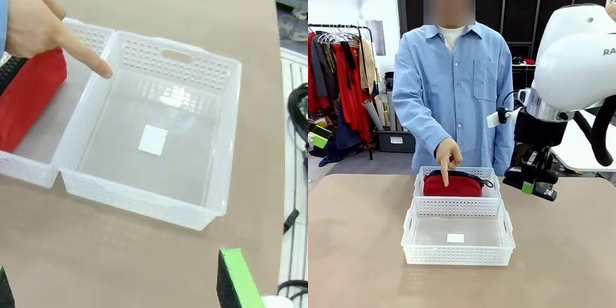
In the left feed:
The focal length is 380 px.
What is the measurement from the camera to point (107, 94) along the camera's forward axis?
619 millimetres

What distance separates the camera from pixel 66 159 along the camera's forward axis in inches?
18.39

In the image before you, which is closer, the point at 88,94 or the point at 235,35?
the point at 88,94

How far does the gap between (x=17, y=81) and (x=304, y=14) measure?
250.8 cm

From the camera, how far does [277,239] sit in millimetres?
523

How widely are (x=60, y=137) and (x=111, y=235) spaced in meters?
0.17

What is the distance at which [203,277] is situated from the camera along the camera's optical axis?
0.47m

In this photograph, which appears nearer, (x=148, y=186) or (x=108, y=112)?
(x=148, y=186)

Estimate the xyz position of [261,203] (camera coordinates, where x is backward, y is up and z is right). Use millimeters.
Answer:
(-554, -72, 163)

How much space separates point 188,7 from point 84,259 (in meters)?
0.60

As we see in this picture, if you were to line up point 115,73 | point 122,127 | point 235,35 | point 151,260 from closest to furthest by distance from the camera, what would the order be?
point 151,260
point 122,127
point 115,73
point 235,35

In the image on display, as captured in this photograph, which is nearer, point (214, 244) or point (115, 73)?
point (214, 244)

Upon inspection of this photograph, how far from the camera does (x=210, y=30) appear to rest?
0.77 meters

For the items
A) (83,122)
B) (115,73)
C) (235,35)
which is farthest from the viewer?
(235,35)

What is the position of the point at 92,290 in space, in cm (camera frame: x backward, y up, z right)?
(-44.1, -16.8, -7.2)

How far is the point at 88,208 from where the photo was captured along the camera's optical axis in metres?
0.50

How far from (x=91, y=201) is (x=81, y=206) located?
0.01m

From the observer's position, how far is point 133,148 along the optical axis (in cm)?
56.8

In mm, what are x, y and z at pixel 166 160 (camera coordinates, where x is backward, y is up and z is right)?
(-566, -9, 19)

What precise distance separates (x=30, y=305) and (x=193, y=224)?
0.23m

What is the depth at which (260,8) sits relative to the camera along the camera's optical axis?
86.8 centimetres

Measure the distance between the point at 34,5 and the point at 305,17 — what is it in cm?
259.0

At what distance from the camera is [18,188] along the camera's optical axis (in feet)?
1.65
